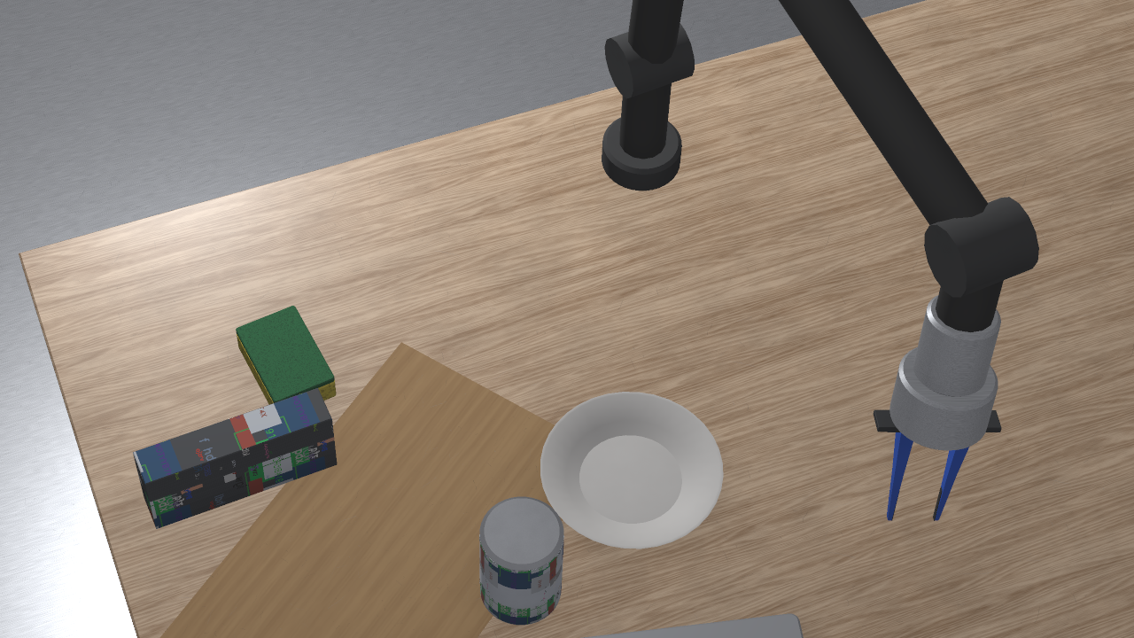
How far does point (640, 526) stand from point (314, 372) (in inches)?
13.57

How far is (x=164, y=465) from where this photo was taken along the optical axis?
202.9cm

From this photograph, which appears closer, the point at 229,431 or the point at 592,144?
the point at 229,431

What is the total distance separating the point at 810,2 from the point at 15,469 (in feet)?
5.65

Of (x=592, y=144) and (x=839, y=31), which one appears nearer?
(x=839, y=31)

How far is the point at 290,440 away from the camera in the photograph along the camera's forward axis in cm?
206.2

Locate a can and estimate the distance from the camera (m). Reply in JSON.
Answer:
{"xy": [521, 560], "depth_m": 1.951}

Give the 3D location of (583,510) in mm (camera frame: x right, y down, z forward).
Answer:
(15, 178, 2097)

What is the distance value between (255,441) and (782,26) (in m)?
1.88

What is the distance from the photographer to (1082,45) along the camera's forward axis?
2.46 meters

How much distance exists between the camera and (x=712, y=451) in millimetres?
2125

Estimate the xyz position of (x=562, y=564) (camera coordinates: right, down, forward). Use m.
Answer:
(-0.004, 0.217, 2.001)

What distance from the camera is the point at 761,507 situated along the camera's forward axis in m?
2.12

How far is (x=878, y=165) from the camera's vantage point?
2.36m

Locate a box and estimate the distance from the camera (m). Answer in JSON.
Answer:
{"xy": [236, 458], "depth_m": 2.047}

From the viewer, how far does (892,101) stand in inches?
71.61

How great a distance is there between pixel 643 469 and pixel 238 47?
1734mm

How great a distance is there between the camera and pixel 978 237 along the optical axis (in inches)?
69.86

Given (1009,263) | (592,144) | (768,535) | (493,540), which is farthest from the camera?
(592,144)
